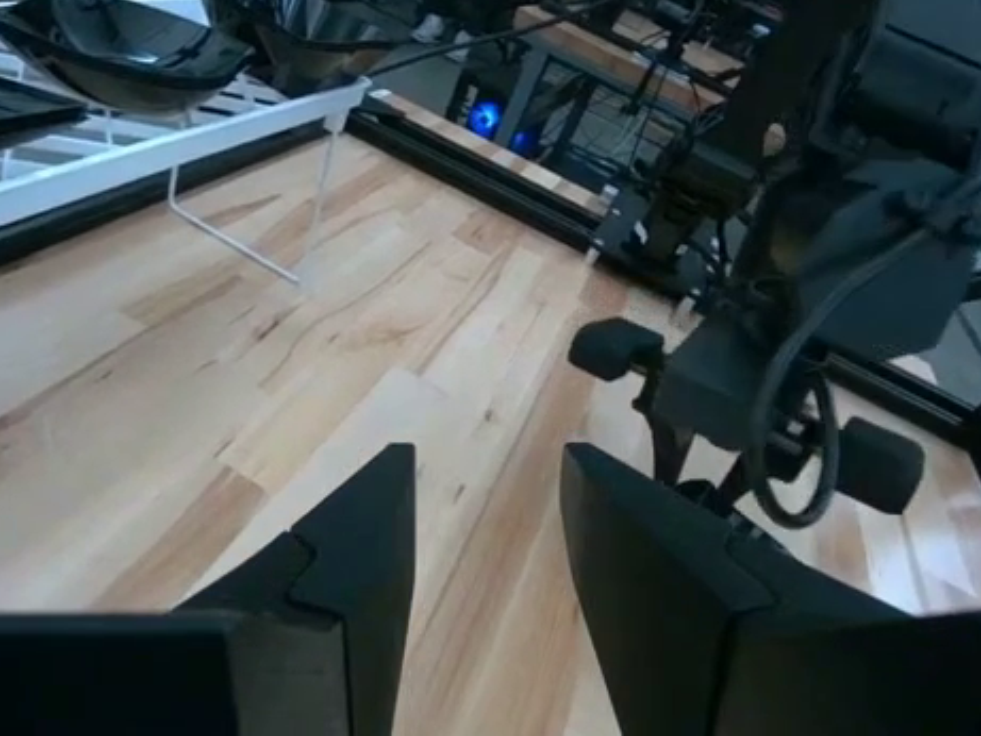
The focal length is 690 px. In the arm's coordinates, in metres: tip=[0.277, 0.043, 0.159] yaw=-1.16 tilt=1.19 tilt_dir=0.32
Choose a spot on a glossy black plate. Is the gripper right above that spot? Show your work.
Glossy black plate: at (130, 54)
Spot straight below the gripper: below the image
Gap right in the image ≈ -0.135 m
Gap up in the image ≈ 0.248 m
Image right, in the arm's axes = (cos(yaw), sin(yaw)) = (cos(-1.16), sin(-1.16)) = (0.399, -0.917)
Image up, in the arm's axes = (-sin(yaw), cos(yaw)) = (0.917, 0.399)
Move = gap right · image right + gap up · image up = -0.135 · (0.399, -0.917) + 0.248 · (0.917, 0.399) = (0.174, 0.223) m
Target = tip + move = (0.277, 0.043) + (0.174, 0.223) = (0.451, 0.266) m
Length of the move = √(0.174² + 0.223²) = 0.283 m
Lined up (within 0.02 m)? 0.283 ≥ 0.02, so no
